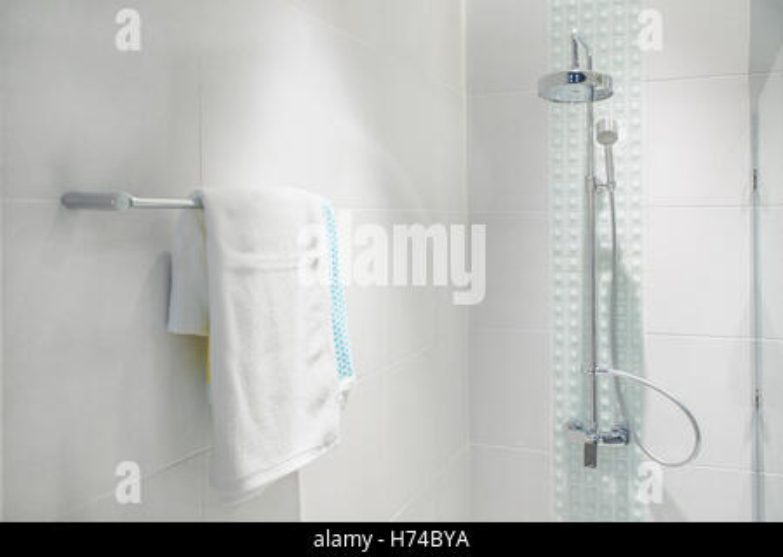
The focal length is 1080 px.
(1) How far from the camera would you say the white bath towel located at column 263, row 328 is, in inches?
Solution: It's 79.6 in away.
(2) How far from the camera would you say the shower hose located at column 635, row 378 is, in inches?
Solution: It's 117.5 in away.
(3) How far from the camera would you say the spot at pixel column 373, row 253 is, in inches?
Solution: It's 102.9 in away.
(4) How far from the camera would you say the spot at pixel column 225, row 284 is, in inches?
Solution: It's 77.3 in away.
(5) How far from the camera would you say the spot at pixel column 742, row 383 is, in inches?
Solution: It's 117.0 in away.
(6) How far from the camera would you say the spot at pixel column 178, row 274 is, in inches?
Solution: It's 78.1 in away.
